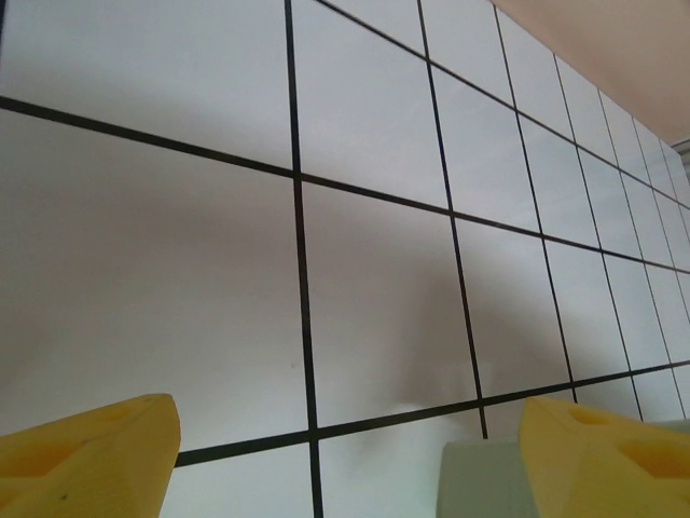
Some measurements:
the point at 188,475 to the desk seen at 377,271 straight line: 10.7 centimetres
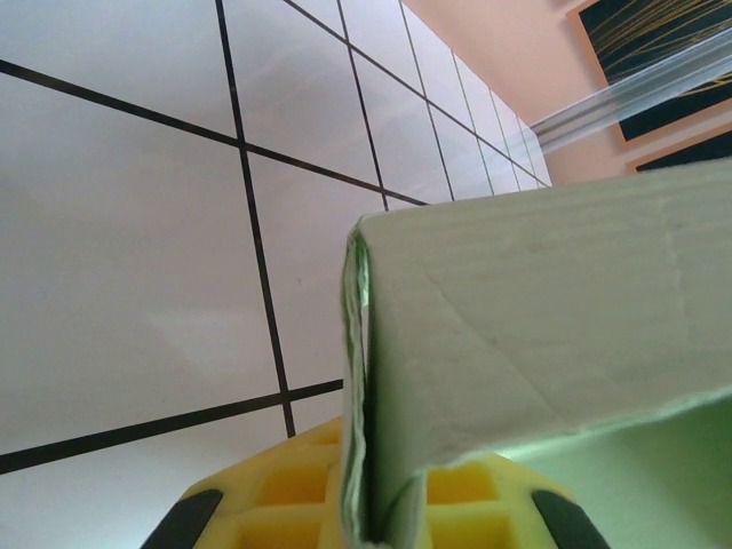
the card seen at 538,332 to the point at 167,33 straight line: 17.3 centimetres
